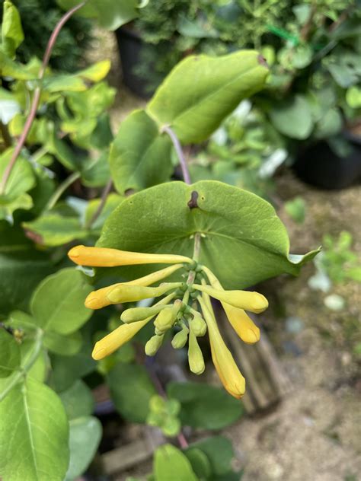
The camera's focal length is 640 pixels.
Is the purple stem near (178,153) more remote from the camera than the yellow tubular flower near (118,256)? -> yep
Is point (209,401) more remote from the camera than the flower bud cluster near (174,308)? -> yep
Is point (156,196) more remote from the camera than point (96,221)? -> nope
